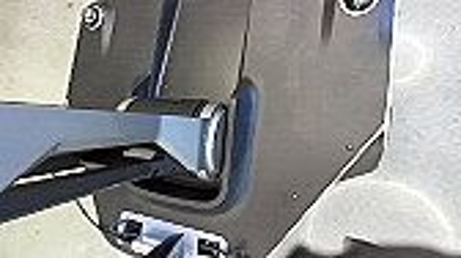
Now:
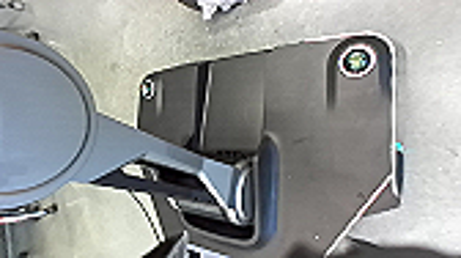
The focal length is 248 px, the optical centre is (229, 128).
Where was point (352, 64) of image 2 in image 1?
[354, 0]
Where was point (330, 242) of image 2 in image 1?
[312, 201]
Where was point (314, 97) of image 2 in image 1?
[306, 36]
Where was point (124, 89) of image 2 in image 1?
[59, 34]
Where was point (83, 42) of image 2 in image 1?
out of view
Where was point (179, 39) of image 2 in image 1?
out of view
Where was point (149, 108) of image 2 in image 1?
[92, 42]
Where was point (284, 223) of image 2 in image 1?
[256, 181]
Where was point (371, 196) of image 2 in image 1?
[361, 148]
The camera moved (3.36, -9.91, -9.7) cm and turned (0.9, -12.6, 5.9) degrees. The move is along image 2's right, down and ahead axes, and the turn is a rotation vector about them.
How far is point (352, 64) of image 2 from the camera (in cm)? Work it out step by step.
In image 1: (354, 0)
Lens distortion: small
With the camera's turn undone = (354, 0) rotated by (-0.9, 12.6, -5.9) degrees = (414, -30)
Disparity in y = -30 - 64 = -94 px
Pixels from centre = -30 - 128 = -158 px
Depth = (focal length * move down - pixels from centre * move ahead) / disparity = (248 * (-9.91) - (-158) * (-9.7)) / (-94) = (-2457.68 - 1532.6) / (-94) = -3990.28 / (-94) = 42.4 cm
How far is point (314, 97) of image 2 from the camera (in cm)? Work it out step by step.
In image 1: (306, 36)
Lens distortion: small
With the camera's turn undone = (306, 36) rotated by (-0.9, 12.6, -5.9) degrees = (359, 21)
Disparity in y = 21 - 97 = -76 px
Pixels from centre = 21 - 128 = -107 px
Depth = (focal length * move down - pixels from centre * move ahead) / disparity = (248 * (-9.91) - (-107) * (-9.7)) / (-76) = (-2457.68 - 1037.9) / (-76) = -3495.58 / (-76) = 46.0 cm
